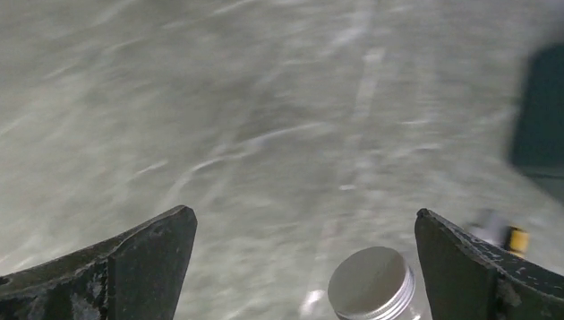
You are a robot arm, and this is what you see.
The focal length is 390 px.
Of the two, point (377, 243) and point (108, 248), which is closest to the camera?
point (108, 248)

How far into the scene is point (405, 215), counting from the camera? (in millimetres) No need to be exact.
478

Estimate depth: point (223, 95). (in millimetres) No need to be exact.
384

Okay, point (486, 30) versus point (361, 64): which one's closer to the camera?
point (361, 64)

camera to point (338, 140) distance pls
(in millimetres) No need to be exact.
440

